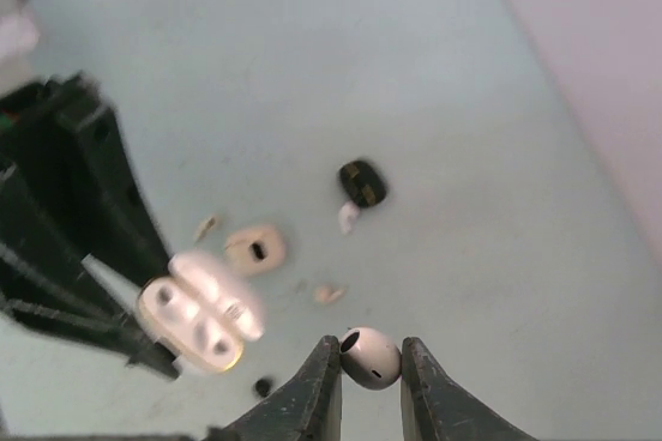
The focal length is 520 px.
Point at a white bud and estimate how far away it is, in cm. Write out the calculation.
Position in the image: (374, 356)
Edges: (351, 376), (390, 337)
Size in the image = √((390 − 351)² + (376 − 337)²) = 55 px
Actual size ≈ 1.6 cm
Distance = focal length × actual size ÷ size in the image = 520 × 1.6 ÷ 55 = 15.1 cm
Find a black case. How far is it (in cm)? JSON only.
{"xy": [363, 183], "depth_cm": 53.7}
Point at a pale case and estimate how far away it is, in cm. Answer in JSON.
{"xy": [257, 248], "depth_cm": 48.9}
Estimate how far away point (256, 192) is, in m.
0.526
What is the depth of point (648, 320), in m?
0.619
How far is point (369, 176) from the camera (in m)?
0.541
